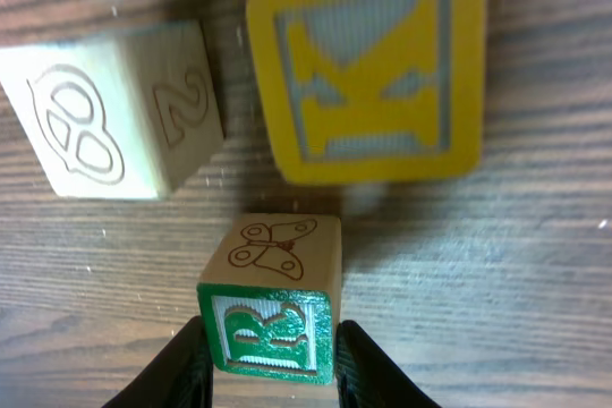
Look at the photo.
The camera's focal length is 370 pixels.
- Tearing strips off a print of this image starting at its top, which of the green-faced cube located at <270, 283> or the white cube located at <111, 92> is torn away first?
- The white cube
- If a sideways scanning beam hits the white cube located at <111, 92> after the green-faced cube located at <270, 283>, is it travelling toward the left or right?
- Left
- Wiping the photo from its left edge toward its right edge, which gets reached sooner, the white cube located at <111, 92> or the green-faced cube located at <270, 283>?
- The white cube
